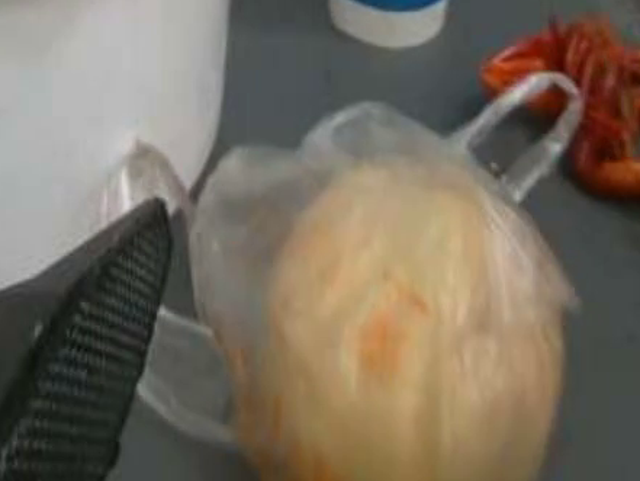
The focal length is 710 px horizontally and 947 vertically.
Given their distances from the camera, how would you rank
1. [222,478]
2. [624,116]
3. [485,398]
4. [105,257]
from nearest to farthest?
[105,257]
[485,398]
[222,478]
[624,116]

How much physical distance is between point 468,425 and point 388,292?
0.026 metres

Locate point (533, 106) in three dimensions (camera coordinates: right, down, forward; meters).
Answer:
(0.085, -0.040, 0.274)

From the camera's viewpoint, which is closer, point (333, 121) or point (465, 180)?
point (465, 180)

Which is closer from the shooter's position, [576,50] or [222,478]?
[222,478]

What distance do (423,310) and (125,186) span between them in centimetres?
9.1

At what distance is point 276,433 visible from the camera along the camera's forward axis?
0.160m

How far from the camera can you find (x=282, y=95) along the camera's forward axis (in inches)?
11.54

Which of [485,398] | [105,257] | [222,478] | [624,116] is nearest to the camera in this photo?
[105,257]

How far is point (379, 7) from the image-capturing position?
30.9 centimetres

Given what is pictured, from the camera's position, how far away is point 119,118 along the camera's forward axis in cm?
19.1

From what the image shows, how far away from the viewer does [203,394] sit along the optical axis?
196 mm

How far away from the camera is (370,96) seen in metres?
0.293

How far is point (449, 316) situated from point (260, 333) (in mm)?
42

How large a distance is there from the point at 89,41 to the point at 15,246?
0.048 meters

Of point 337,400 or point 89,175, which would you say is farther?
point 89,175

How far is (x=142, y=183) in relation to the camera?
0.673 feet

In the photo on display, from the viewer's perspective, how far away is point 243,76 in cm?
30.1

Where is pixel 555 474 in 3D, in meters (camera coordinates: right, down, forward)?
(0.060, 0.044, 0.181)

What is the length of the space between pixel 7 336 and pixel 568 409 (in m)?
0.150

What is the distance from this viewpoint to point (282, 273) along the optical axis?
16.4 cm

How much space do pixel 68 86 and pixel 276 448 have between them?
0.080m

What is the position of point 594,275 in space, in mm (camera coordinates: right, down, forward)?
(90, 9, 227)
